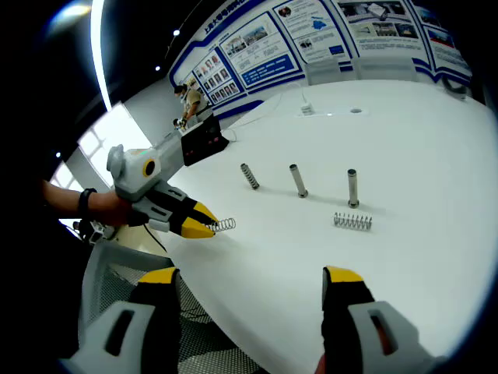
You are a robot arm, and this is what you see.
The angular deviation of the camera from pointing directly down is 57°.
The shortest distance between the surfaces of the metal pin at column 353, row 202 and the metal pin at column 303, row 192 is 7.0 cm.
